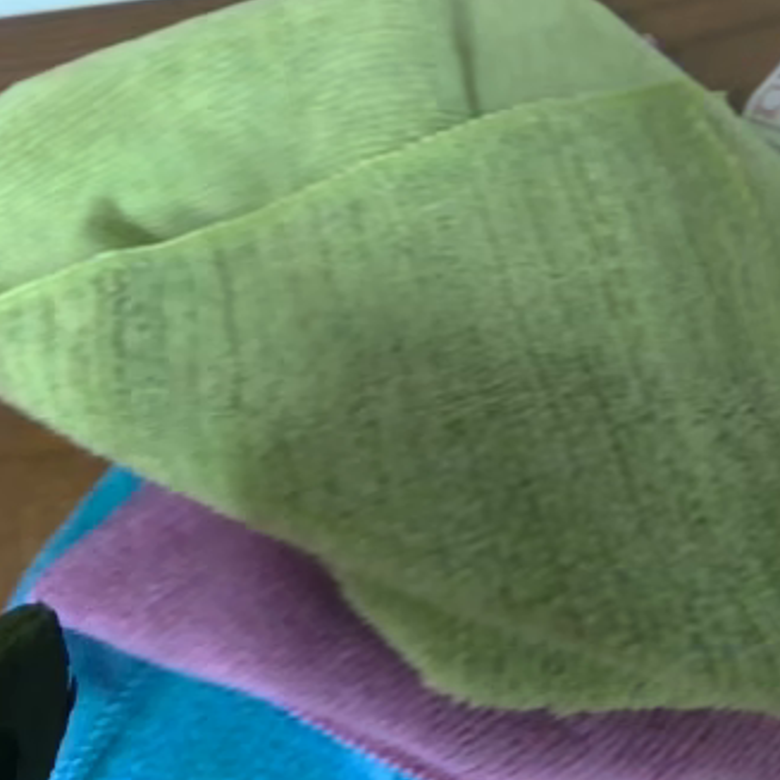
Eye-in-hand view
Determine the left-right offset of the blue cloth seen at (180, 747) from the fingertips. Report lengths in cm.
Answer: left 5.4
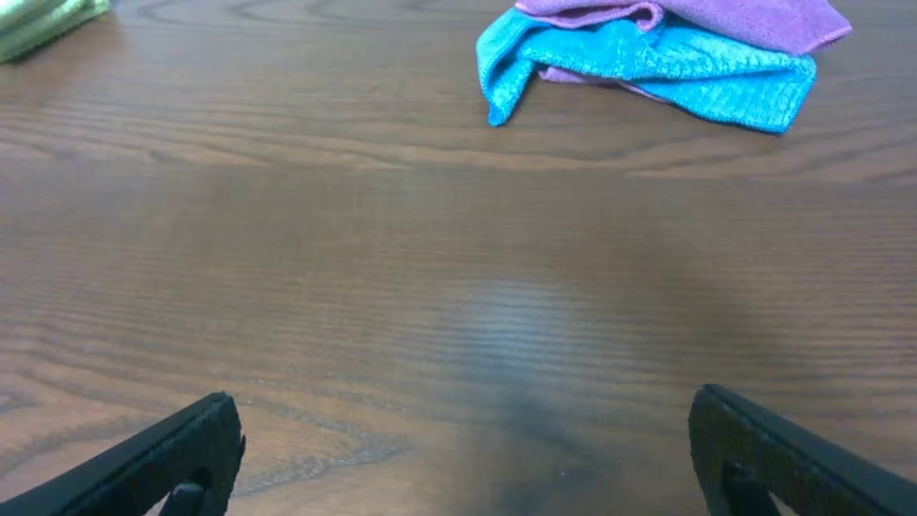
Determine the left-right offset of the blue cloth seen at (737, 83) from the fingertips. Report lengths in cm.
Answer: right 19.5
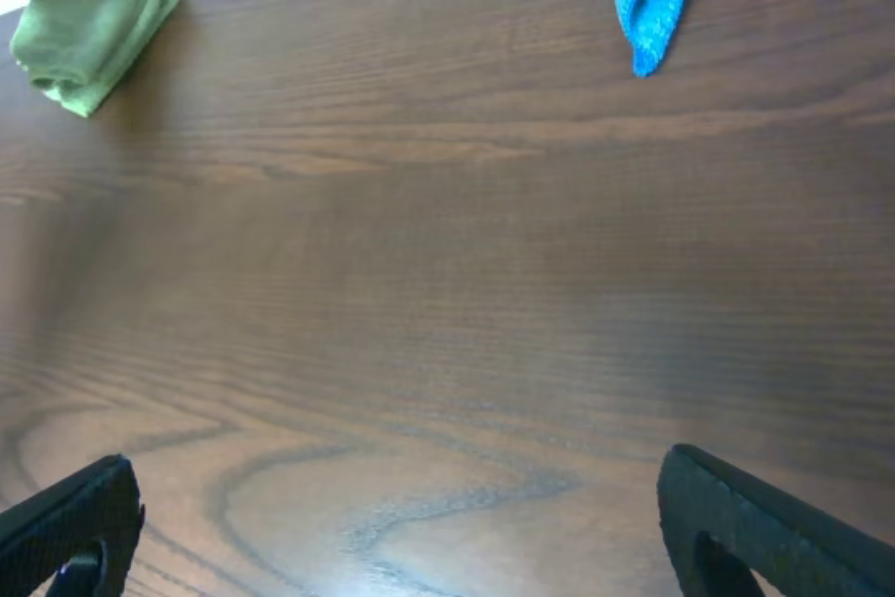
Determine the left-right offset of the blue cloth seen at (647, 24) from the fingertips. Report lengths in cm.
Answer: right 14.3
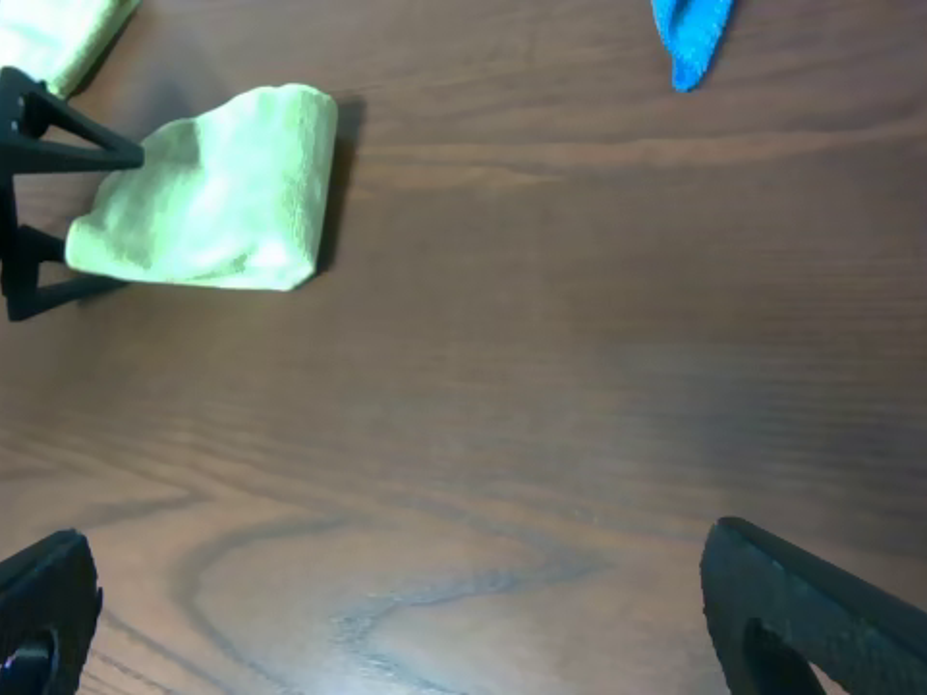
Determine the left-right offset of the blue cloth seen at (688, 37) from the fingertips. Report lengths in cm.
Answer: right 14.3
